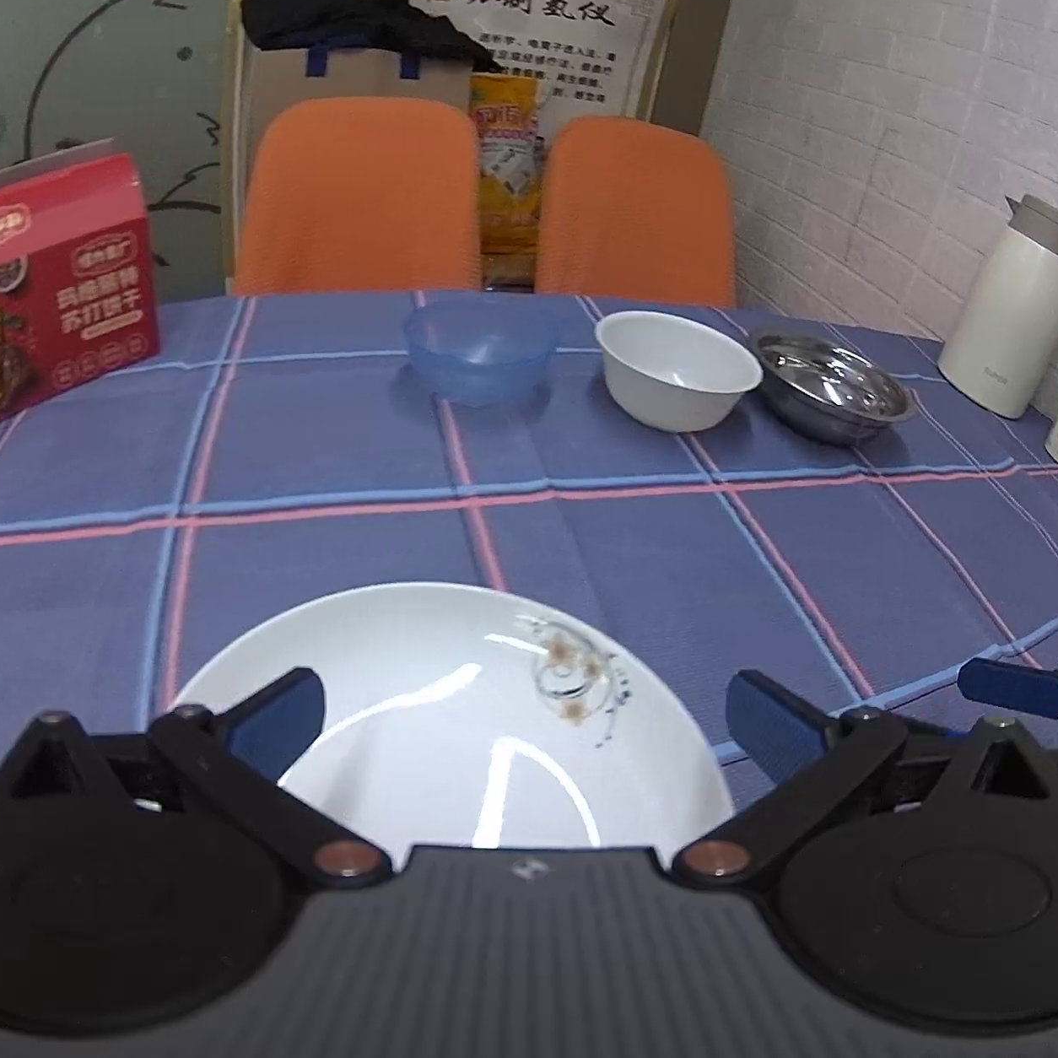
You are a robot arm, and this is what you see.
Is the white bowl seen at x=691, y=389 closer to the image's right edge than to its left edge?
Answer: yes
If you were moving the white bowl seen at x=691, y=389 instead, would you move it right or left, as the camera sees it, to put it dead centre?
Answer: left
